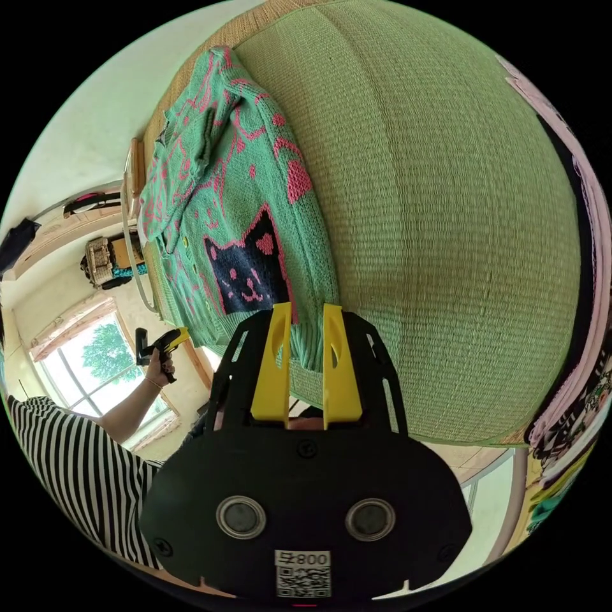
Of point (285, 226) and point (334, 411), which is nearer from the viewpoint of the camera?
point (334, 411)

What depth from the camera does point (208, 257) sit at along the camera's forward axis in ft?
1.073

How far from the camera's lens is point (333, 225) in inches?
6.69

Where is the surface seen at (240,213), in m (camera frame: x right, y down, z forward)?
(-0.098, -0.139, 0.223)

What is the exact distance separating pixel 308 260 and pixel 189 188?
0.992 feet

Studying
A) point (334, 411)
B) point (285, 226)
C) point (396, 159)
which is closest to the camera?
point (334, 411)

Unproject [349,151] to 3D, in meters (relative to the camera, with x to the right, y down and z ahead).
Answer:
(0.039, -0.152, 0.128)

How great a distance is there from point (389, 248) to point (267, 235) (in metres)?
0.150

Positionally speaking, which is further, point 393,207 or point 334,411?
point 393,207

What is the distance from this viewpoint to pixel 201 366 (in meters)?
3.500

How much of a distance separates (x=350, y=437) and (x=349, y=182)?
191 millimetres

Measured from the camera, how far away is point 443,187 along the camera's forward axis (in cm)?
10.1

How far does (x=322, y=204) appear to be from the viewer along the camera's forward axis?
0.547 feet

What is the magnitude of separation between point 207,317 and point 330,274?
42.8 cm

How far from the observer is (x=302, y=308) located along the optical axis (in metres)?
0.219

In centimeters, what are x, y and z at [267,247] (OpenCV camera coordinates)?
(-5.5, -8.3, 22.3)

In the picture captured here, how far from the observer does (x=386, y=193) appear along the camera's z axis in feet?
0.425

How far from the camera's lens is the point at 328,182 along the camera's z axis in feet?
0.505

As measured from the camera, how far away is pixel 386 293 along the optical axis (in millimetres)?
167

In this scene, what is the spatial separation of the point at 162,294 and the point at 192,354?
130.08 inches

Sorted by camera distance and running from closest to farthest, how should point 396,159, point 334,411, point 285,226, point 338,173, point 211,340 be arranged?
point 334,411
point 396,159
point 338,173
point 285,226
point 211,340

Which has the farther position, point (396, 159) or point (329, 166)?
point (329, 166)

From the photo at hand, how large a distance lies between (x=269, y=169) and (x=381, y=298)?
0.191 meters
